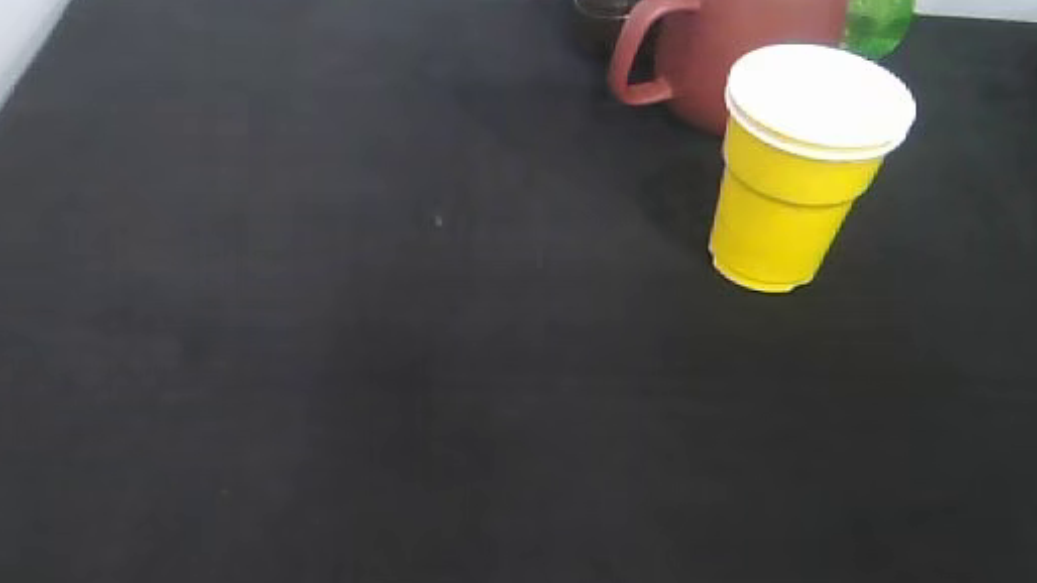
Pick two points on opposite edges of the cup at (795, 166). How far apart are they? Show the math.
True span ≈ 5.8 cm
Endpoints: (728, 122), (851, 203)
Apparent span = sqrt((851 - 728)^2 + (203 - 122)^2) = 147 px
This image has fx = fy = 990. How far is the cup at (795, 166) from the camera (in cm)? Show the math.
Distance = focal length * true span / apparent span = 990 * 5.8 / 147 = 39.1 cm
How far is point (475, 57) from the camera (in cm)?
56.2
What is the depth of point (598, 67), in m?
0.559
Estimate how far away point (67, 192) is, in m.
0.469
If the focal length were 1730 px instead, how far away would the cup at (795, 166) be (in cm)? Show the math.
Distance = focal length * true span / apparent span = 1730 * 5.8 / 147 = 68.3 cm
